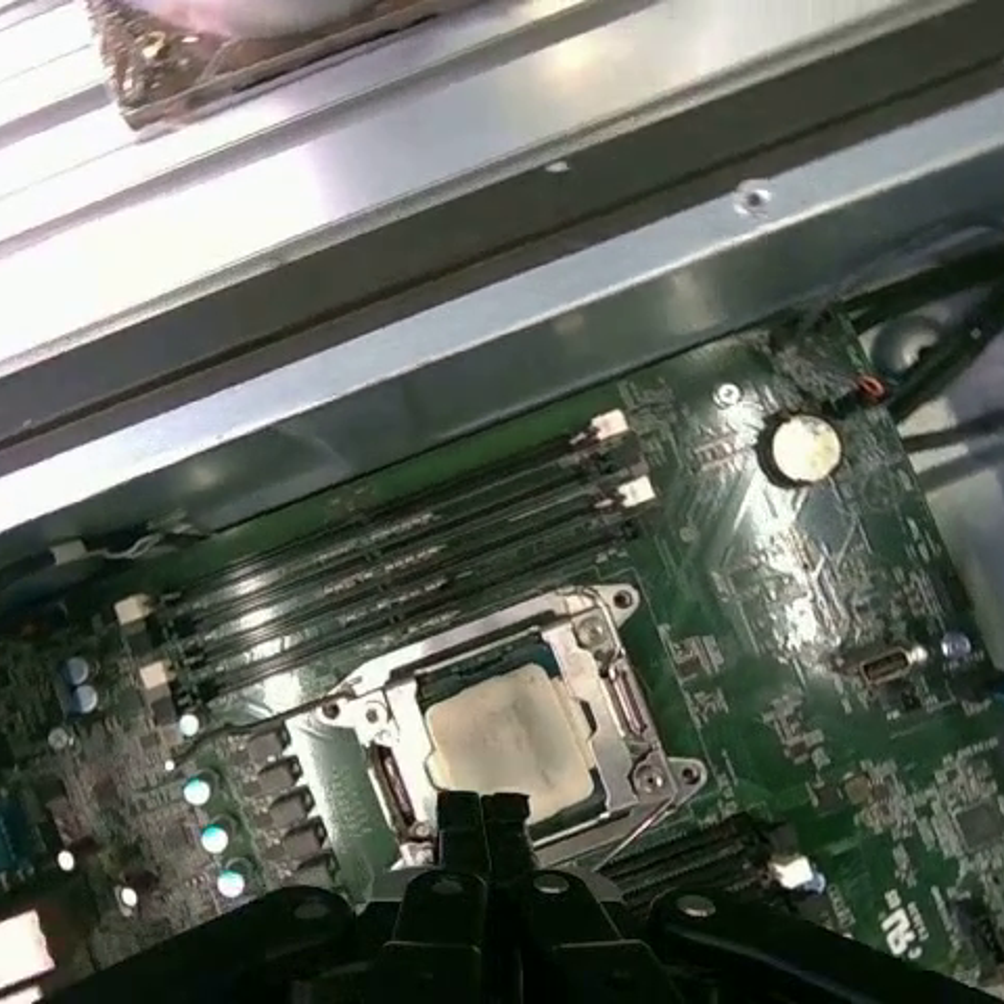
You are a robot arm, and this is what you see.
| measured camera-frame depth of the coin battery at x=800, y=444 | 244 millimetres |
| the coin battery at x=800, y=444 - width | 23 millimetres |
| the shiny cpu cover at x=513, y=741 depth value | 241 millimetres |
